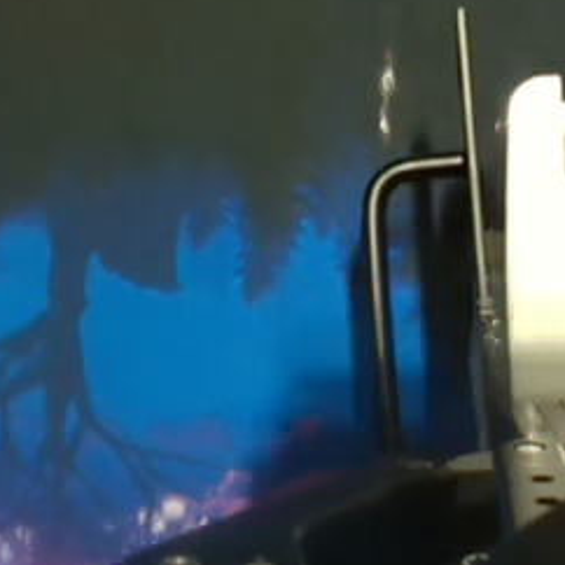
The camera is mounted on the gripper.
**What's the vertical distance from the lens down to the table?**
The camera is at 0.408m.

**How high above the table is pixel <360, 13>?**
Its height is 0.000m.

